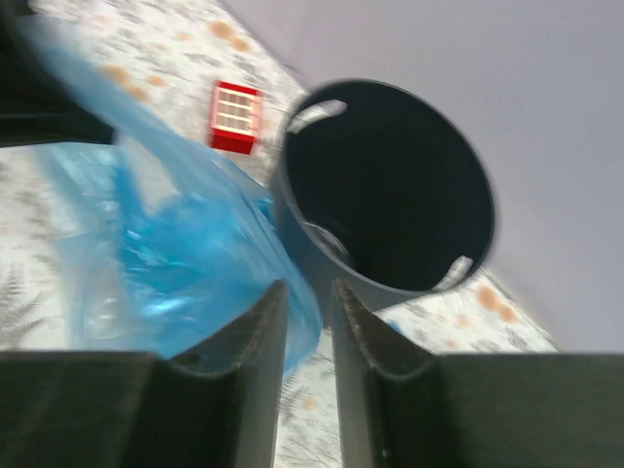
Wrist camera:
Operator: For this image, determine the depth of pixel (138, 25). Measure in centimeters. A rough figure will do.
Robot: It's 58 cm away.
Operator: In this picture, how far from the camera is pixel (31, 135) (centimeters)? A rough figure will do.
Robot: That's 21 cm.
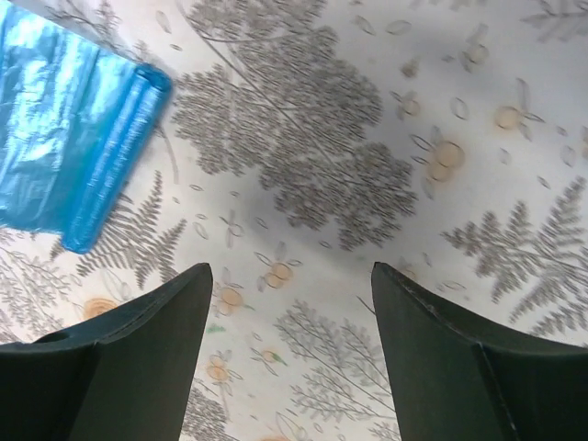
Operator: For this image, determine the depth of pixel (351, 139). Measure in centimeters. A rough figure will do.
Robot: It's 15 cm away.
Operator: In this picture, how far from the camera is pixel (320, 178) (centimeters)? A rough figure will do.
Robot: That's 16 cm.
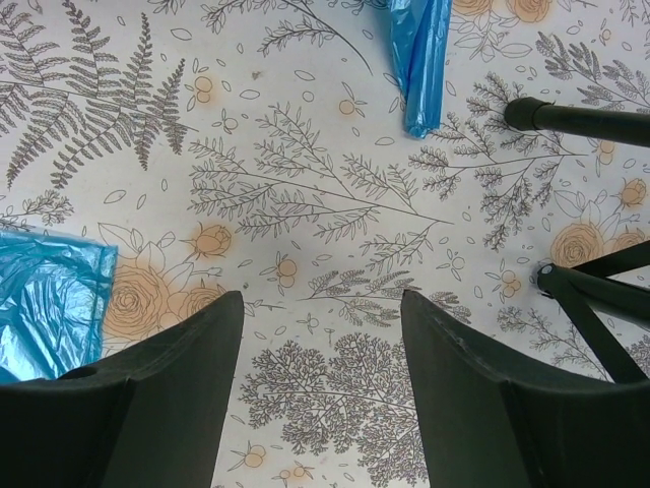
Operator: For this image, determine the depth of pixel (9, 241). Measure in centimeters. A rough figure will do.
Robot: It's 20 cm away.
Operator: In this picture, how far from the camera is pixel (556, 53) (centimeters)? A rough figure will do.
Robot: That's 24 cm.
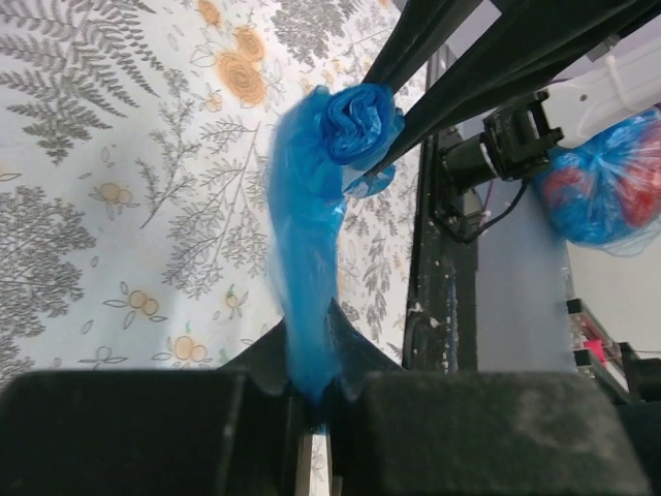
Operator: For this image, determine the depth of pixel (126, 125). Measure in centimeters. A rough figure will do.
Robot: It's 24 cm away.
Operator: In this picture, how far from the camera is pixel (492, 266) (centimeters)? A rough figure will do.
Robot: That's 58 cm.
